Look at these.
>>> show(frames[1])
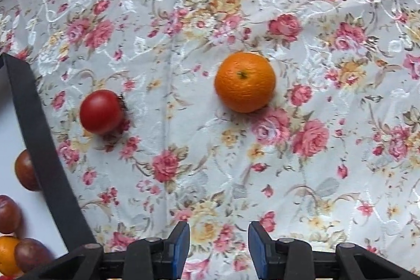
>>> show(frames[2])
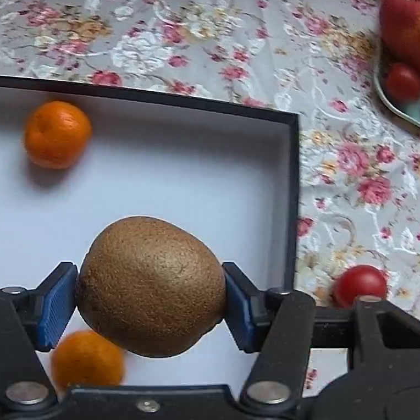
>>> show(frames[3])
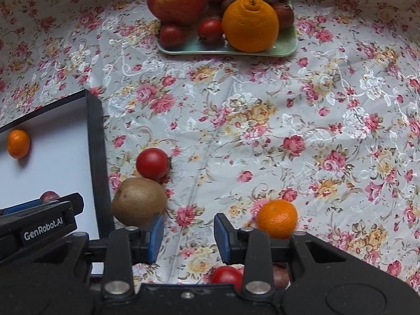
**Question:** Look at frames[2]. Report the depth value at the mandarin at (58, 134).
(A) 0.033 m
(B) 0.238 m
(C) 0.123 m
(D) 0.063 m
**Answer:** B

